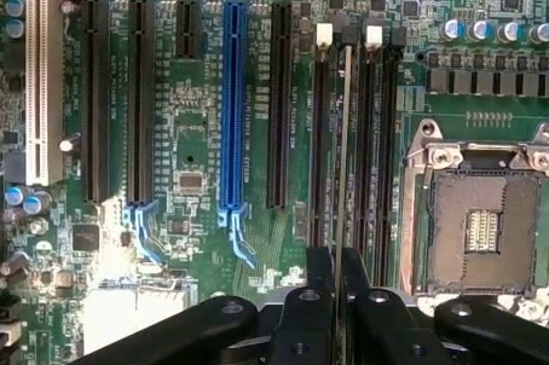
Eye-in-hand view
narrower than 80 mm, the empty processor socket at (485, 222)?
a: Yes
b: No
a: Yes

